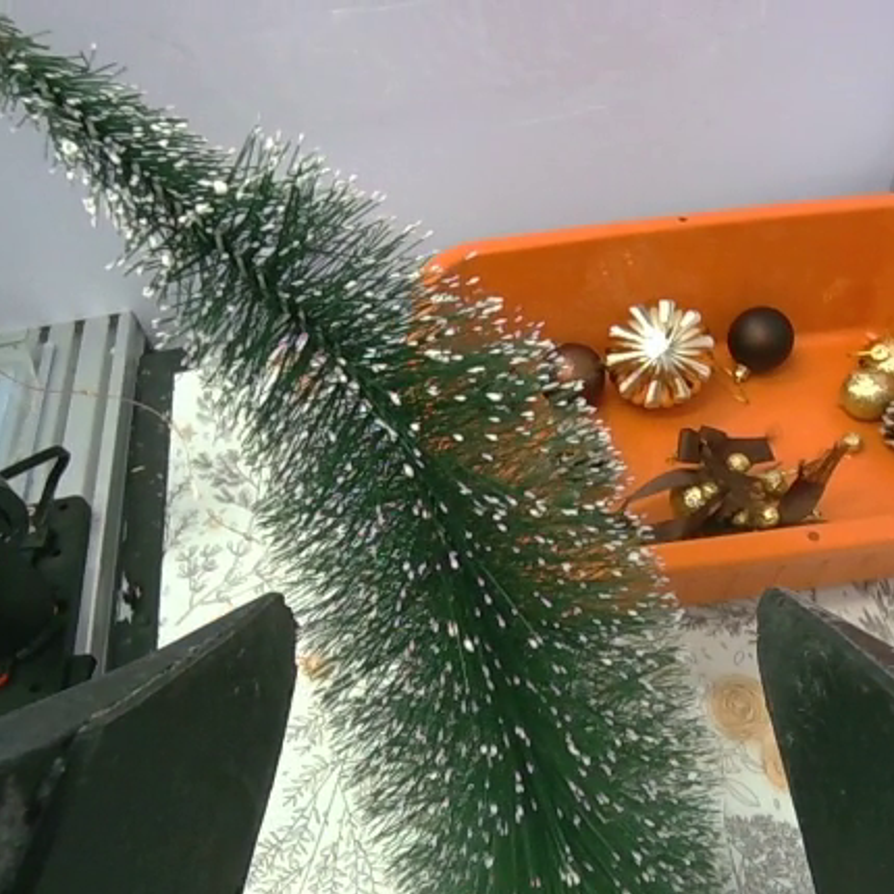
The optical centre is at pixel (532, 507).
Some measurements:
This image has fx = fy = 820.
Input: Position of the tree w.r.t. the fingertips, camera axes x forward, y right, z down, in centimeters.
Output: (3.0, -0.8, 0.4)
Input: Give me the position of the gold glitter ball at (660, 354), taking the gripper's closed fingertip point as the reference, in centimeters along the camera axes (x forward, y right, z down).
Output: (39.3, 8.7, -12.2)
